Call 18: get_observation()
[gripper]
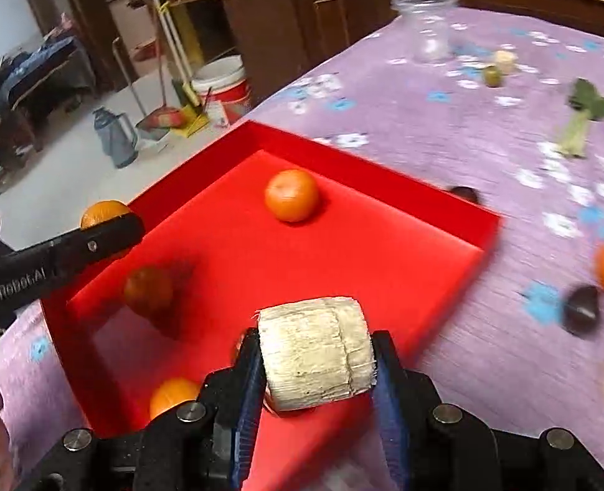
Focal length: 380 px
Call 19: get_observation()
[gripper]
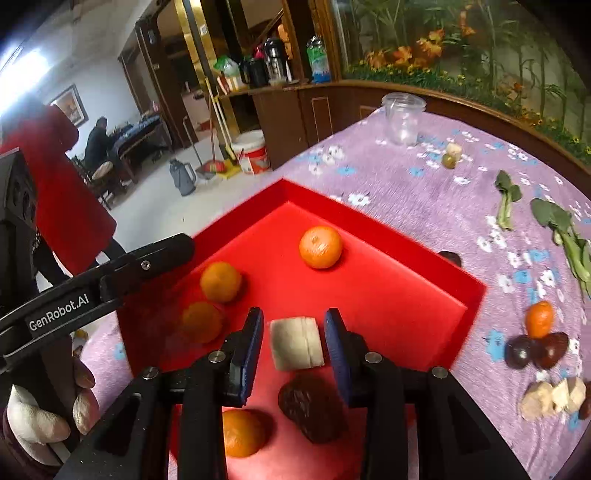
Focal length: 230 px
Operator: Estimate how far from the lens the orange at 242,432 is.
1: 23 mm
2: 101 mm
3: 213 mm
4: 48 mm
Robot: 2
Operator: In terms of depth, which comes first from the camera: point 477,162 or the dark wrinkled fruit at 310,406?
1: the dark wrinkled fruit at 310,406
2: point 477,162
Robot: 1
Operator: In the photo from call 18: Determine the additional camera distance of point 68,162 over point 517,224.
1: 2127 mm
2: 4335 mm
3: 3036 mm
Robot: 1
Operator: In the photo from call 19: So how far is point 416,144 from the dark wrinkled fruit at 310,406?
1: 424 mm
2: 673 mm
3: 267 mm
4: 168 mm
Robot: 1
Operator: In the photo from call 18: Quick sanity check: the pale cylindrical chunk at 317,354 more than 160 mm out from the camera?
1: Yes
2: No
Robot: 2
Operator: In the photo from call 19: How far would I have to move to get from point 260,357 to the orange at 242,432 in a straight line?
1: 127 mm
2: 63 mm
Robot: 2
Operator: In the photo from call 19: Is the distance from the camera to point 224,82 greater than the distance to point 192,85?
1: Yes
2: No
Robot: 2
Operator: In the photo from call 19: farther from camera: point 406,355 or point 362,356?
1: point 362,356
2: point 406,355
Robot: 2
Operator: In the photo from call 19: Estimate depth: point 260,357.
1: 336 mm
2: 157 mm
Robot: 2
